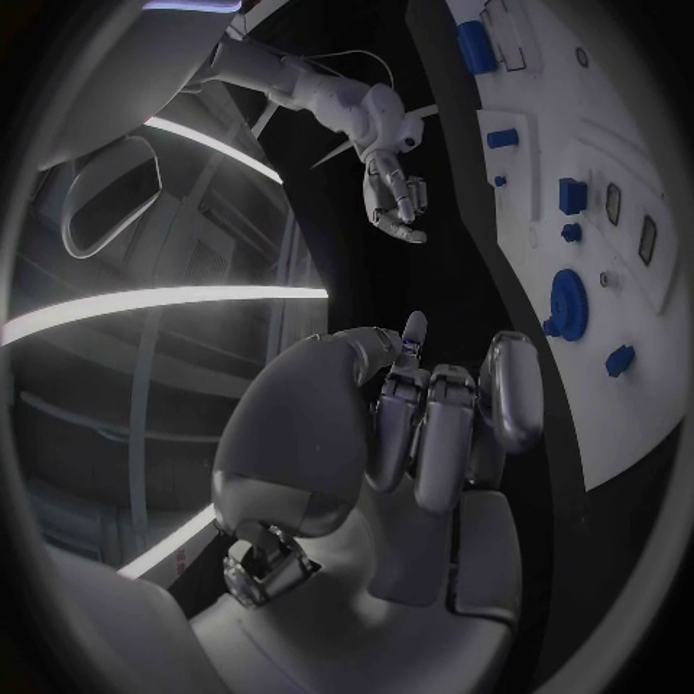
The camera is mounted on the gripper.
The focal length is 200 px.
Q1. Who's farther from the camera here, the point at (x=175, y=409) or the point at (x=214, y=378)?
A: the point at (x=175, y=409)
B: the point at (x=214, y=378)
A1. B: the point at (x=214, y=378)

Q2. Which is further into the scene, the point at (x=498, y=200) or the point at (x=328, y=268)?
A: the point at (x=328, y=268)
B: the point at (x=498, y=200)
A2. A: the point at (x=328, y=268)

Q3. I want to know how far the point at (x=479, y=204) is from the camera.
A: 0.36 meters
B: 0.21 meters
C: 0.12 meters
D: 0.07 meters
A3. A: 0.36 meters

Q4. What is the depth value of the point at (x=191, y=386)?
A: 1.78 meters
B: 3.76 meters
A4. A: 1.78 meters

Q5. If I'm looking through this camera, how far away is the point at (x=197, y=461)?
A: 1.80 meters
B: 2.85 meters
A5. A: 1.80 meters

